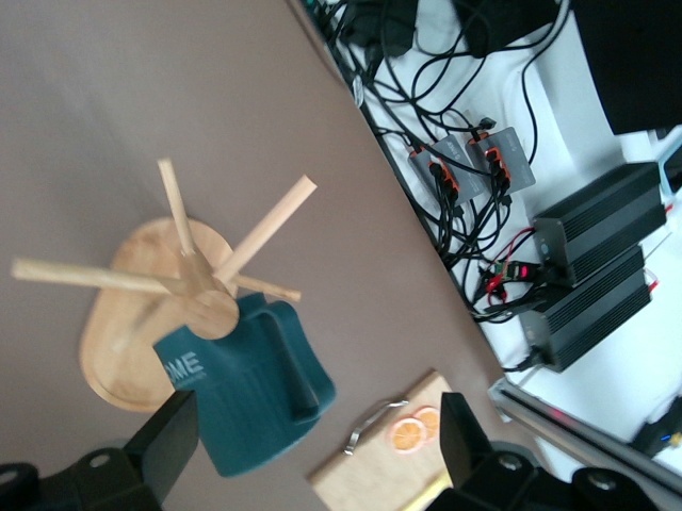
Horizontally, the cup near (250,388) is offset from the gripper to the left.
